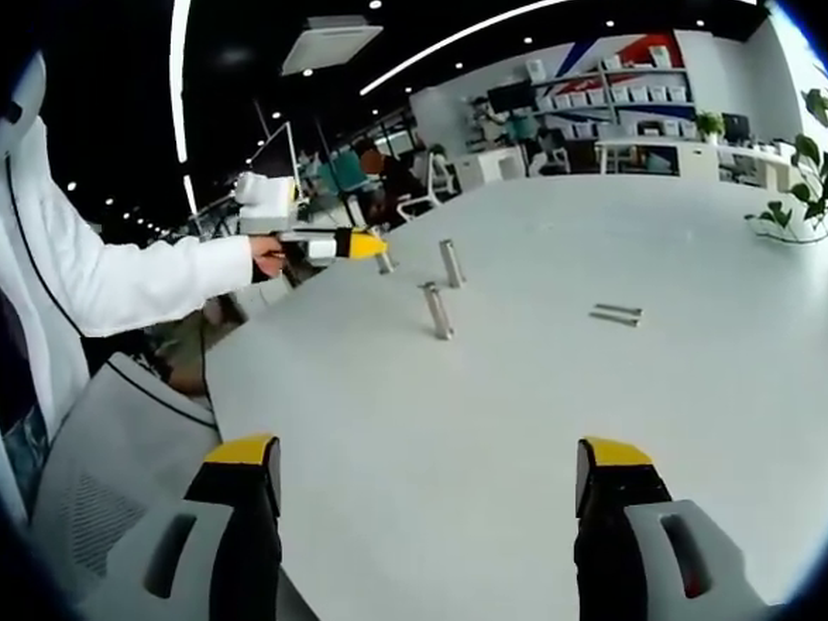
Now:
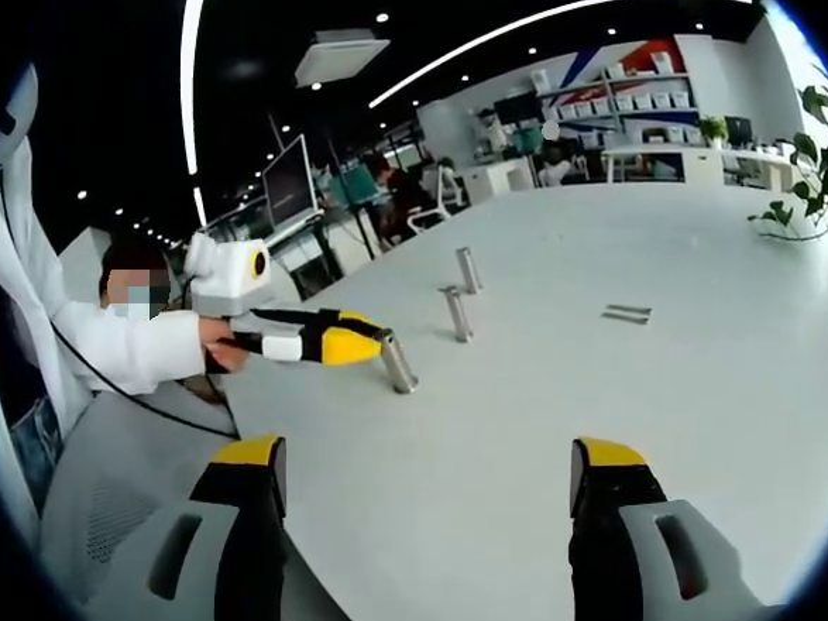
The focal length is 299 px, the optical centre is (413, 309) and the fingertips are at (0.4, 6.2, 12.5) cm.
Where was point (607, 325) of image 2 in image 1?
[595, 324]
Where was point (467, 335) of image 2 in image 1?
[448, 332]
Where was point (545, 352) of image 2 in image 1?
[528, 352]
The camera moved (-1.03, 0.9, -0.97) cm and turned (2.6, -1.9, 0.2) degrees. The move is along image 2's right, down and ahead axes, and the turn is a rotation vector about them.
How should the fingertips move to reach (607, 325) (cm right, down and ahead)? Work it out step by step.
Same point in image 1: (595, 324)
Lens distortion: significant, but it mostly cancels in the depth
Corrected for the turn = (595, 324) rotated by (-2.6, 1.9, -0.2) degrees = (610, 337)
Shift in y = 337 − 325 = 12 px
Pixels from centre = 337 − 309 = 28 px
Depth = (focal length × move down − pixels from centre × move ahead) / shift = (299 × 0.9 − 28 × (-0.97)) / 12 = (269.1 − (-27.16)) / 12 = 296.26 / 12 = 24.7 cm
Right of the camera ≈ 18.9 cm
Down from the camera ≈ 1.6 cm
Offset = (right, down, depth) − fingertips = (18.9, 1.6, 24.7) − (0.4, 6.2, 12.5) = (18.5, -4.6, 12.2) cm
Between the fingers? no
